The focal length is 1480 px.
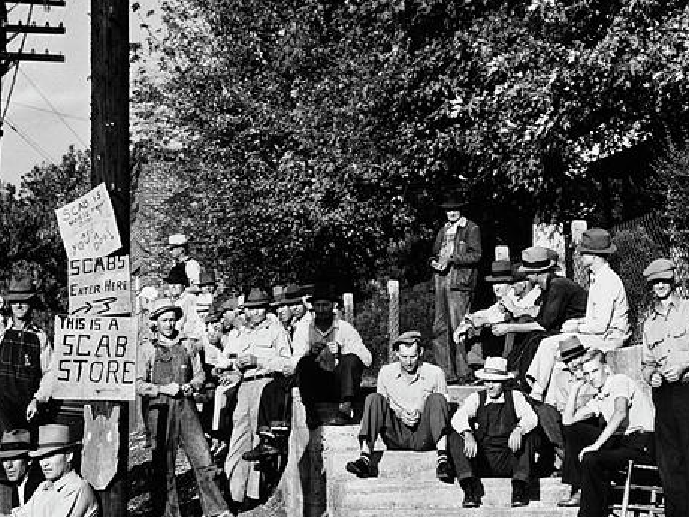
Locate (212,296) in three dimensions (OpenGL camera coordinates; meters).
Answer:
(-1.43, -0.42, -16.22)

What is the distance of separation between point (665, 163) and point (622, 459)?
201 inches

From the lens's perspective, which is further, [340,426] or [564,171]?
[564,171]

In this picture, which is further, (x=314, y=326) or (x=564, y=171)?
(x=564, y=171)

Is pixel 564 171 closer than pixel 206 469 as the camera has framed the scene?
No

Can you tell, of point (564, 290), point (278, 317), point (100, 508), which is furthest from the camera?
point (278, 317)

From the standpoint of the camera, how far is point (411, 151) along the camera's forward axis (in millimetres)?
21486

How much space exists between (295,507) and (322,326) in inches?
64.9

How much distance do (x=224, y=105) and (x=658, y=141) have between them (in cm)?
1358

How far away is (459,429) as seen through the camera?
1132 centimetres

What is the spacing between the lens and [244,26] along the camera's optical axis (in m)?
31.4

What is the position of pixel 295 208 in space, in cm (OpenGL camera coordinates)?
(-92, 94, -2779)

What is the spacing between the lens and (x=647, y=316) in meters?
10.5

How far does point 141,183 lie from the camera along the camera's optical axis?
164 ft

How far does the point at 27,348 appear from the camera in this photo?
12285 mm

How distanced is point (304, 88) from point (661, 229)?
43.8 feet

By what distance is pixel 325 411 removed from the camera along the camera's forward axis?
43.2 ft

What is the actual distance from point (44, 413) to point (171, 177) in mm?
24260

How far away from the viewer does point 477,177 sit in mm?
21378

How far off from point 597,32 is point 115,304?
10.4 metres

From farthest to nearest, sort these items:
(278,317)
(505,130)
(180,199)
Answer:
(180,199) > (505,130) > (278,317)

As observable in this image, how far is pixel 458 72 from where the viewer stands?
2014 centimetres

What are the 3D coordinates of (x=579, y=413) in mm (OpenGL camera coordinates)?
(1791, -1181, -11213)
